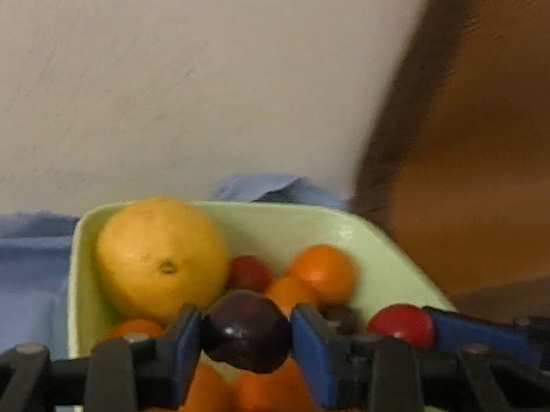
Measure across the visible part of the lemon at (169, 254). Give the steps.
Actual span ≈ 6.1 cm
Opposite edges: (102, 283), (220, 233)
Apparent span = √((220 − 102)² + (283 − 233)²) = 128 px
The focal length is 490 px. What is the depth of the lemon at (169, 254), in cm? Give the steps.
Distance = focal length × actual span / apparent span = 490 × 6.1 / 128 = 23.4 cm
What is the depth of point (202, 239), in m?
0.226
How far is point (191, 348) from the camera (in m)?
0.123
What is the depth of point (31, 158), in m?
0.262
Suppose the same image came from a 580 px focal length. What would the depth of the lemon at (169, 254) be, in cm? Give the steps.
Distance = focal length × actual span / apparent span = 580 × 6.1 / 128 = 27.6 cm
